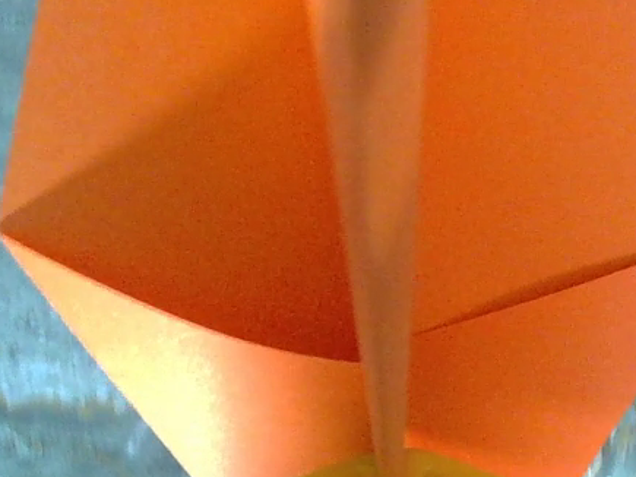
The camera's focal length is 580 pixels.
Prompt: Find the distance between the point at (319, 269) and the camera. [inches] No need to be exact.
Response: 3

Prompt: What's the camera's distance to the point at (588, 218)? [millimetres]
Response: 70

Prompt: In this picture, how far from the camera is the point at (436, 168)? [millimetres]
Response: 72

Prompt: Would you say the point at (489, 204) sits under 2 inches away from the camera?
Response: No

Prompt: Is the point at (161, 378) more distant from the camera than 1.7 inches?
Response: Yes

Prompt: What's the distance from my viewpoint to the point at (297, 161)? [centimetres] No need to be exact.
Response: 7

